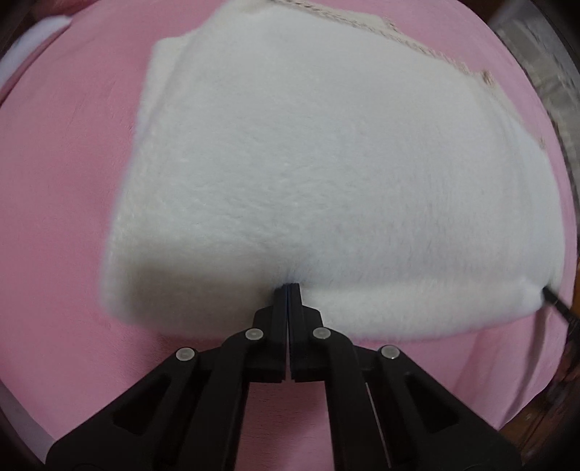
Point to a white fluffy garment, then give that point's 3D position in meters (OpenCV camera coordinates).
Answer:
[308, 163], at (0.012, -0.043, 0.125)

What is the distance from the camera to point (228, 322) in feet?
0.382

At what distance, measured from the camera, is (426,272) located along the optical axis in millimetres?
131

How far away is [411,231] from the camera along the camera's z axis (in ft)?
0.425

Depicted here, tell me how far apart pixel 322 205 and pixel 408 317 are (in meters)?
0.094

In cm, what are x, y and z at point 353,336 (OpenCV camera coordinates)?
(4.0, 6.0, 12.2)

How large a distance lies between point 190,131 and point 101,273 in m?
0.111

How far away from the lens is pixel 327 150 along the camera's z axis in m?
0.126

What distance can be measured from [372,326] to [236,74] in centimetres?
19.2

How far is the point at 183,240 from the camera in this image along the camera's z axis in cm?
11.7

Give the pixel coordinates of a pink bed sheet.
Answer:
(54, 217)

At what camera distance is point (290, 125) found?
125 millimetres

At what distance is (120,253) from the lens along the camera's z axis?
0.112 meters

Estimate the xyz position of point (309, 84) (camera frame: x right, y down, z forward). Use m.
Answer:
(0.015, -0.106, 0.128)

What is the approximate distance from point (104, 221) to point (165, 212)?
0.169 ft

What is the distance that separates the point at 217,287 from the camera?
0.117m
